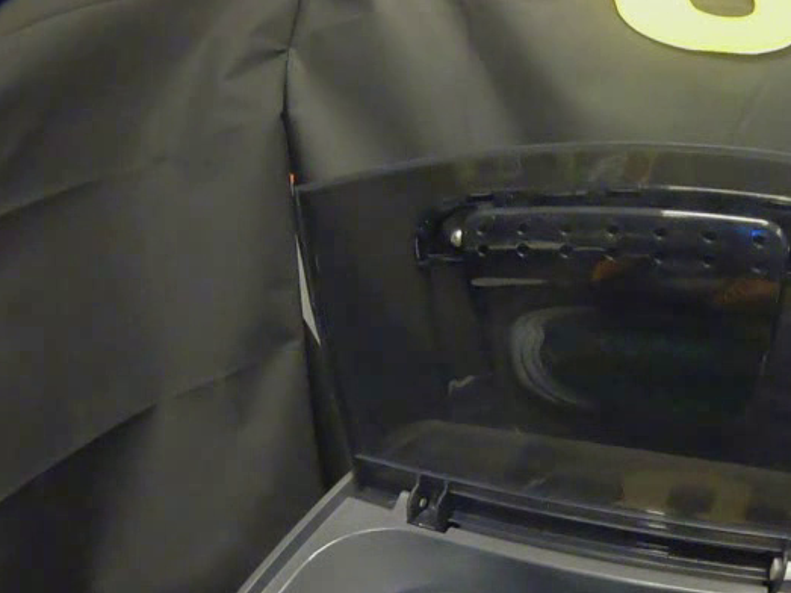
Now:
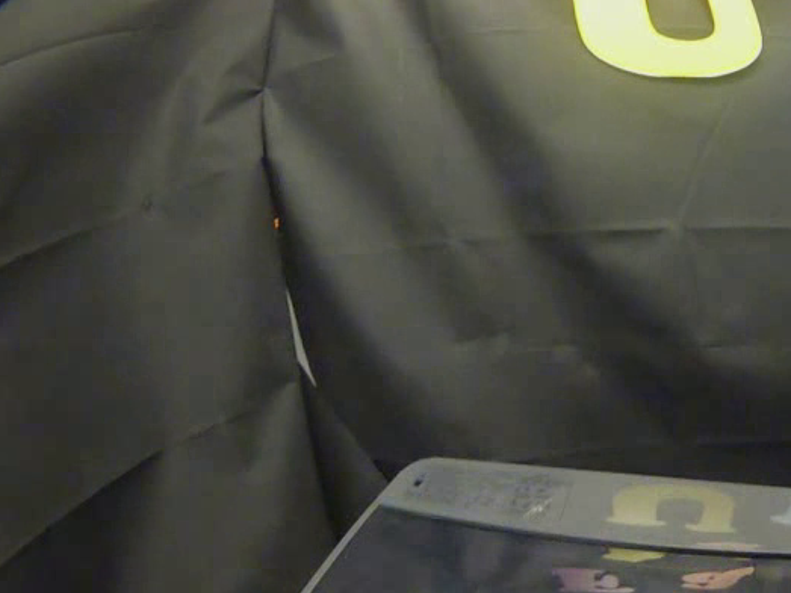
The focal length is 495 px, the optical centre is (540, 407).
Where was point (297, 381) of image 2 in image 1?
[300, 340]
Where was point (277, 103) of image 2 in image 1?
[301, 62]
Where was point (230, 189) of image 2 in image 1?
[247, 144]
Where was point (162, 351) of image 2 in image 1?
[164, 303]
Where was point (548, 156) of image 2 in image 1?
[577, 120]
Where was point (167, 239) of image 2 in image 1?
[178, 191]
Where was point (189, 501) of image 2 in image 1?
[181, 457]
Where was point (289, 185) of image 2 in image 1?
[307, 141]
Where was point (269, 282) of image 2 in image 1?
[281, 237]
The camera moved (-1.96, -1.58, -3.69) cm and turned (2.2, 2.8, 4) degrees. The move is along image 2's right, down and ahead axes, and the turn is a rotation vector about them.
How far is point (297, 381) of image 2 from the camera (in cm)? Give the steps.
In image 1: (300, 340)
Lens distortion: too large to triangulate
Depth by eye ≈ 67.8 cm
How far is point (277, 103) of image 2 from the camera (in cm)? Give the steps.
In image 1: (301, 62)
Lens distortion: too large to triangulate
Depth by eye ≈ 50.8 cm
